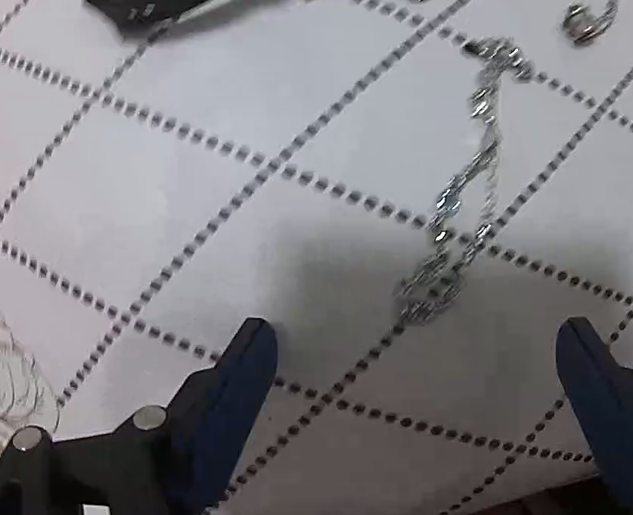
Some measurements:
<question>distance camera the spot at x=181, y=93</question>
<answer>13 centimetres</answer>
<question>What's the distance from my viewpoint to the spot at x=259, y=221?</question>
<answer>13 centimetres</answer>
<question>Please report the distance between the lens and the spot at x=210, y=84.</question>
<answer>13 centimetres</answer>
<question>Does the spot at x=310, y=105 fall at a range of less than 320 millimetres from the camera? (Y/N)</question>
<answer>Y</answer>
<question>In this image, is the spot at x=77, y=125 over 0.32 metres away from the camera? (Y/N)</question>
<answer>N</answer>
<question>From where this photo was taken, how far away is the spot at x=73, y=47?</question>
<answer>13 centimetres</answer>
